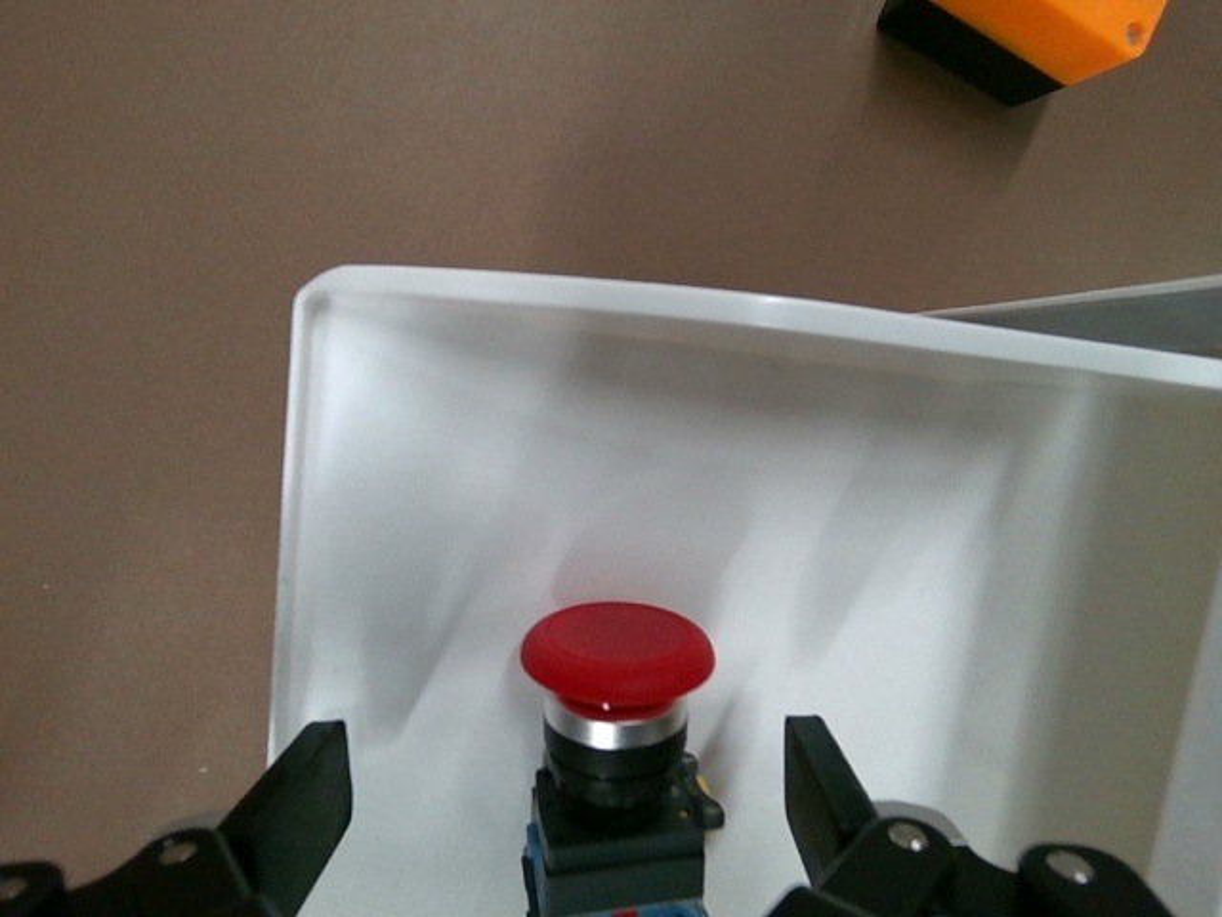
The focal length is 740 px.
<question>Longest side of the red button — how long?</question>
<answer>Probably 1.5 inches.</answer>
